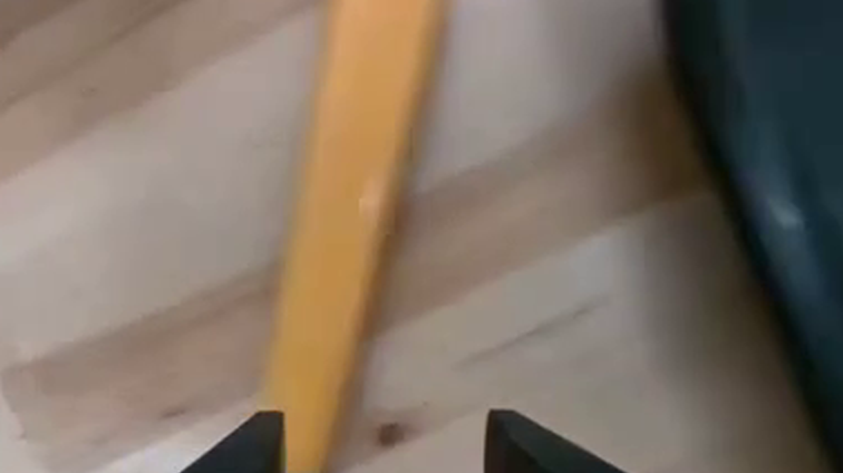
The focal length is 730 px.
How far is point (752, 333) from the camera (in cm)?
12.5
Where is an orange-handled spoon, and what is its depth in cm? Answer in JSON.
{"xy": [351, 181], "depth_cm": 12.3}
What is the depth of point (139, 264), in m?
0.14
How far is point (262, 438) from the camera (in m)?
0.09
